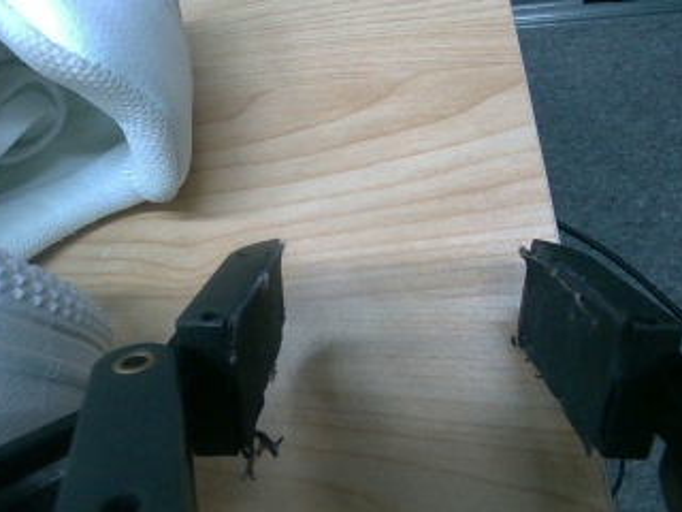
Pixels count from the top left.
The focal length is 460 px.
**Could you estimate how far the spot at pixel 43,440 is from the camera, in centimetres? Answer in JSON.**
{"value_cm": 6.2}

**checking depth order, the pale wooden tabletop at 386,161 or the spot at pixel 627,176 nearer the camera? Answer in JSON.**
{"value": "pale wooden tabletop at 386,161"}

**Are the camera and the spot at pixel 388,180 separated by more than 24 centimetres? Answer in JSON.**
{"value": false}

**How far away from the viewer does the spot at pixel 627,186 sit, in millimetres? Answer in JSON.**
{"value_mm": 797}

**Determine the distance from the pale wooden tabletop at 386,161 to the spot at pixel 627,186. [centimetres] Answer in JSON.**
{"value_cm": 82.5}

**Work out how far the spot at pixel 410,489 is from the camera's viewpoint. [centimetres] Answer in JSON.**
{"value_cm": 9.3}

